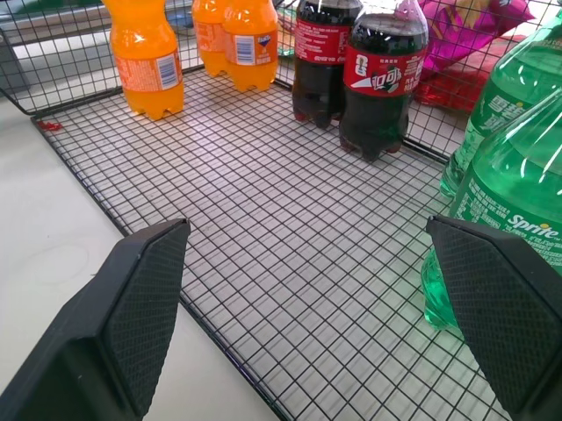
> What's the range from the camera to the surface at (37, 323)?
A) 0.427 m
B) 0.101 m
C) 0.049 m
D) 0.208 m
D
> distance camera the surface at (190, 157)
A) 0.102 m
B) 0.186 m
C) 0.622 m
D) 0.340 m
D
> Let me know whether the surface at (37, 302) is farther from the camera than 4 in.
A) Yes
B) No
A
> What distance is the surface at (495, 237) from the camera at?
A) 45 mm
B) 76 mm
B
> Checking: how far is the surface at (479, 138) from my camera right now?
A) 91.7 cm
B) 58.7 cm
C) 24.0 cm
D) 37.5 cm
C
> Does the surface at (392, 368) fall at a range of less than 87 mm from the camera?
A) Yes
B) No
B
